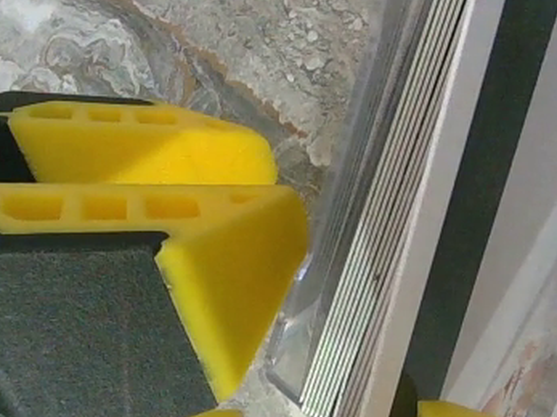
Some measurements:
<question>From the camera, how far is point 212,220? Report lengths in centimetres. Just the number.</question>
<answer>11.0</answer>
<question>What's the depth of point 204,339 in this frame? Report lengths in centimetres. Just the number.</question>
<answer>10.9</answer>
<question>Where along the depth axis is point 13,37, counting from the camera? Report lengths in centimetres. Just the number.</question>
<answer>25.8</answer>
